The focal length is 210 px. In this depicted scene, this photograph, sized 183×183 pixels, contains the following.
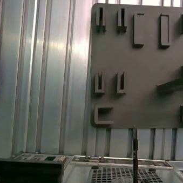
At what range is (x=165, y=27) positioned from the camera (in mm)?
361

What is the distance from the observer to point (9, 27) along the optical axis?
1.287 feet

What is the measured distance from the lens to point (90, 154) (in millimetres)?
368

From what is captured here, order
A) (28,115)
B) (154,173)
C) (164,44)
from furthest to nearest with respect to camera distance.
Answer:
(28,115)
(164,44)
(154,173)

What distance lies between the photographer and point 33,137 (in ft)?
1.24

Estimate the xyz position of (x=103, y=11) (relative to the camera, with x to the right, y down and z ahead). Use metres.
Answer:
(0.020, -0.130, 0.358)

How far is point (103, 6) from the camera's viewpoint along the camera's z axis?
368 mm

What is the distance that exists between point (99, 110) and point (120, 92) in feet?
0.15

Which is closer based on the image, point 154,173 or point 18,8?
point 154,173

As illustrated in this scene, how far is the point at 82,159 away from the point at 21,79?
17.2 cm

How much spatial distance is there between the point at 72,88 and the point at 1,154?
16.2cm

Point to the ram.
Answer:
(134, 152)

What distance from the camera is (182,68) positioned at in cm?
36.1

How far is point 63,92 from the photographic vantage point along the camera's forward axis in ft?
1.24

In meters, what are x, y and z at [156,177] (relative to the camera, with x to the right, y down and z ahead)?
(0.083, 0.110, 0.260)

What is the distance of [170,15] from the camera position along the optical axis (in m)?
0.37

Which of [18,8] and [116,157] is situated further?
[18,8]

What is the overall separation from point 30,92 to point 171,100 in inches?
9.56
